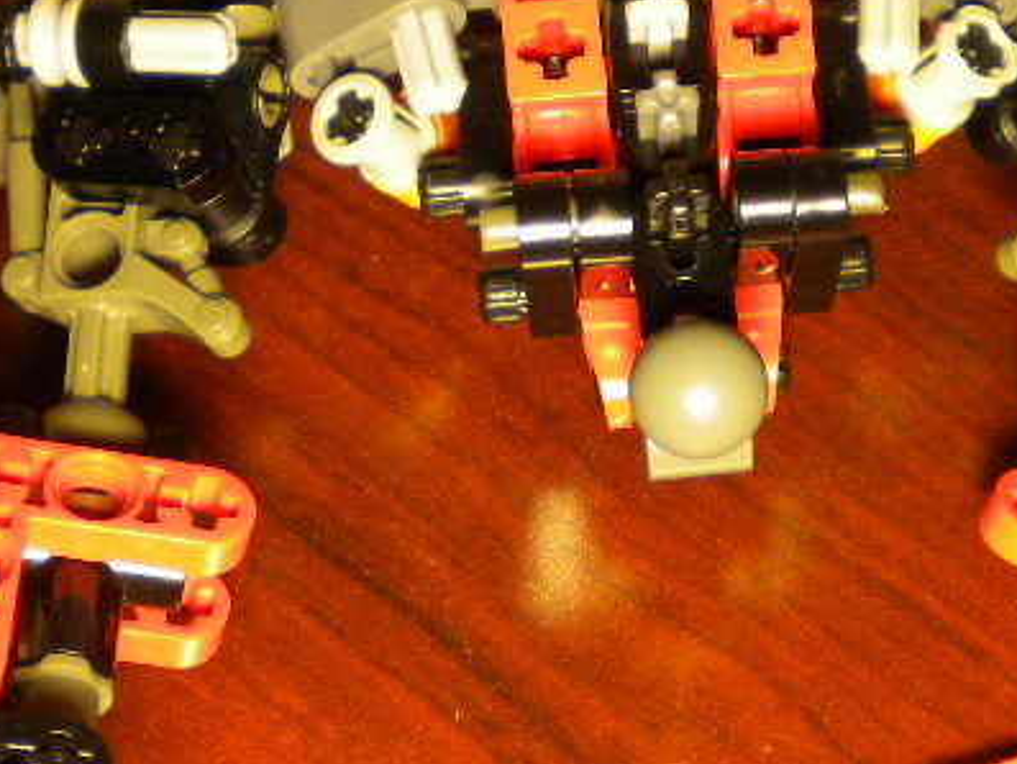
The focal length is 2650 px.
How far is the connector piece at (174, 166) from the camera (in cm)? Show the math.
Edge pixels: (37, 114), (285, 230)
Real span ≈ 2.2 cm
Span in the image = √((285 − 37)² + (230 − 114)²) = 274 px
Depth = focal length × real span / span in the image = 2650 × 2.2 / 274 = 21.3 cm
